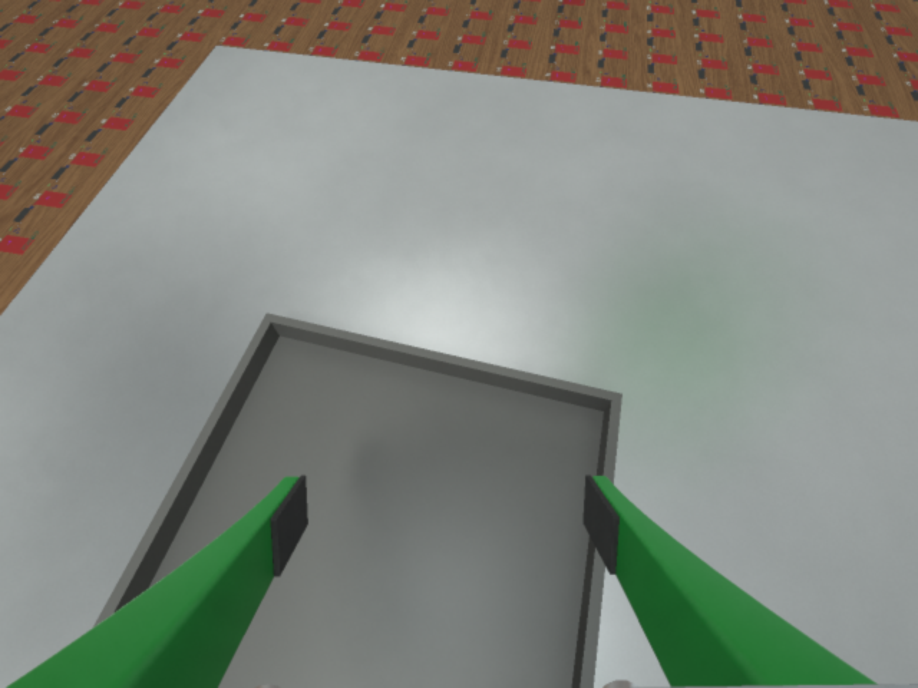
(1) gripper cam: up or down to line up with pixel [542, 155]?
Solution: Up.
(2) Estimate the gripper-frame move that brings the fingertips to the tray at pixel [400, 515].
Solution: Left: 1.6 cm, then down: 2.0 cm, then forward: 2.8 cm.
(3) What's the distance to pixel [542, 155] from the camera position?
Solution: 25.8 cm.
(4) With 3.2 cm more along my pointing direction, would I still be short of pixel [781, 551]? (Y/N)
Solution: N.
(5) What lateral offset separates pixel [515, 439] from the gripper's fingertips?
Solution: Right: 2.5 cm.
